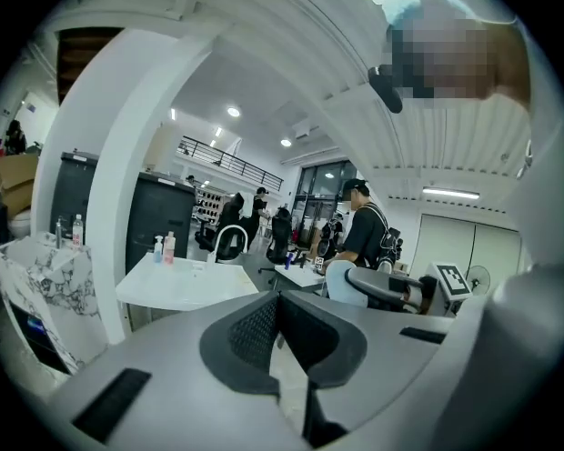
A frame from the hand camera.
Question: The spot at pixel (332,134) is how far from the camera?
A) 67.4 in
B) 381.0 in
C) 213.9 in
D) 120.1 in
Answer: A

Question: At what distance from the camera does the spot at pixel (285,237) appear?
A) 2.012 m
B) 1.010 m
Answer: A

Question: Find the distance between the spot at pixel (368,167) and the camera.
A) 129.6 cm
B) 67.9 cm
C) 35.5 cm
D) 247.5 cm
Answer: D

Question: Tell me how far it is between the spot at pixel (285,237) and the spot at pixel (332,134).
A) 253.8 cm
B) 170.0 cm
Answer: B

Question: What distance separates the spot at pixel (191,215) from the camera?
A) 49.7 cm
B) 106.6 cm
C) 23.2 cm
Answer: B

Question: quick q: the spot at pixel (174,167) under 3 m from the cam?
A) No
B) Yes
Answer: A

